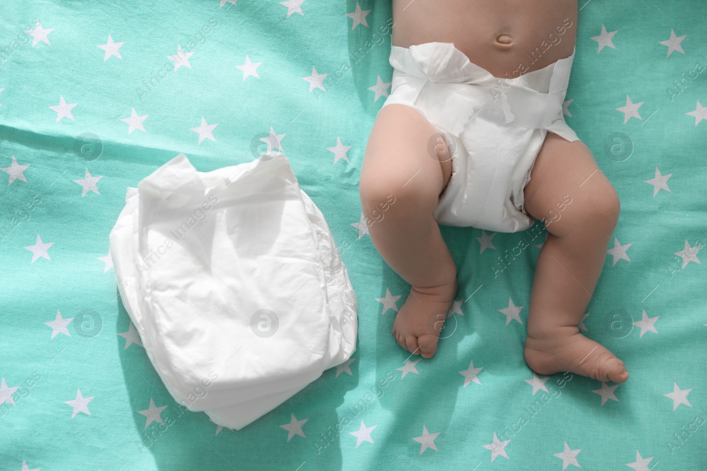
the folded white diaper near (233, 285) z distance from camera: 53.7 cm.
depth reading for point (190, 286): 53.0 cm.
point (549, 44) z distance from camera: 57.3 cm.
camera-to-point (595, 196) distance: 55.1 cm.
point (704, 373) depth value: 58.5 cm.
